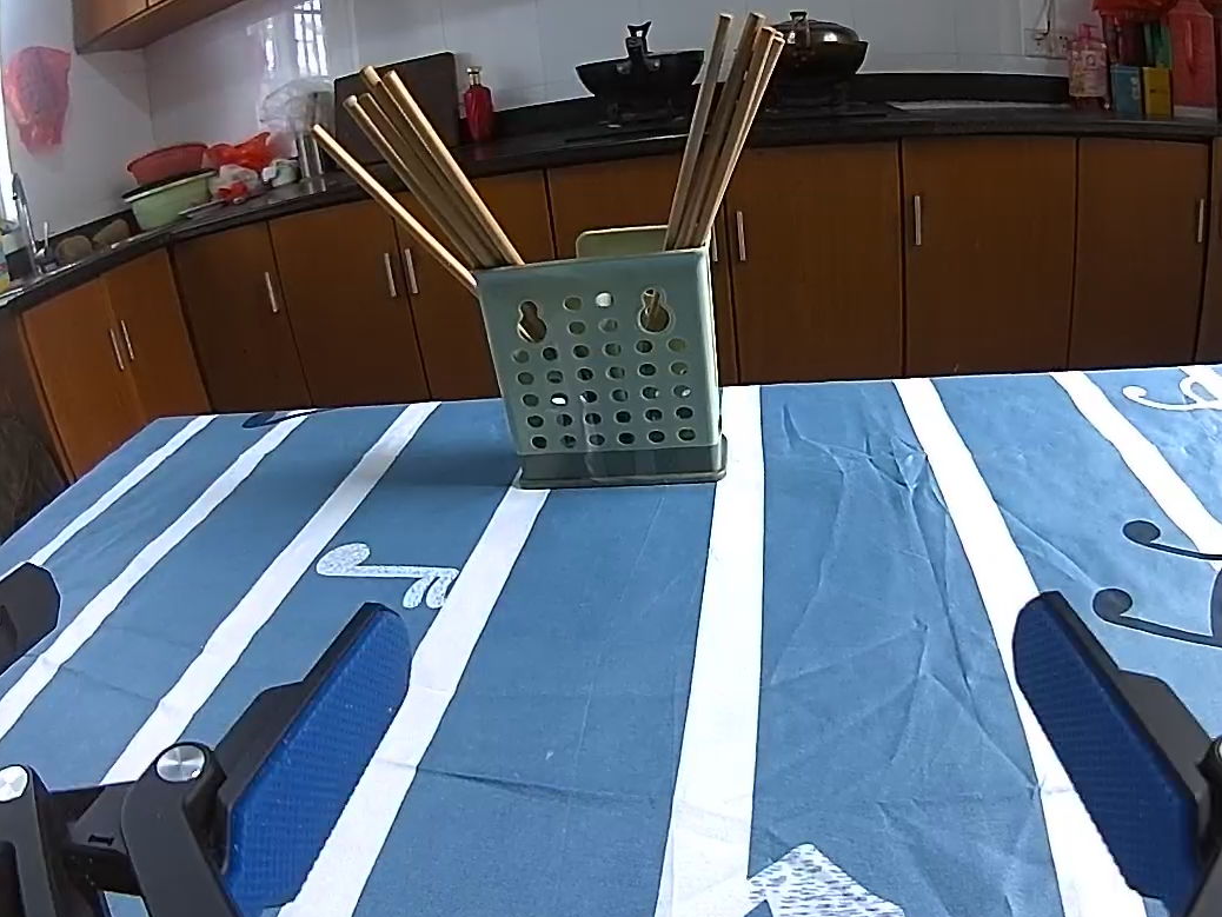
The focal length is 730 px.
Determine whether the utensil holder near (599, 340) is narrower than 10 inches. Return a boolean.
true
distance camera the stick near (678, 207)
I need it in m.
around 0.366 meters
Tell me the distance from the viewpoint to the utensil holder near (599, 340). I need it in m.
around 0.402 meters
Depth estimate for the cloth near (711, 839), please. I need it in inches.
around 8.5 inches
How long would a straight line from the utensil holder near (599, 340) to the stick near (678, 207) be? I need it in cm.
around 8.8 centimeters
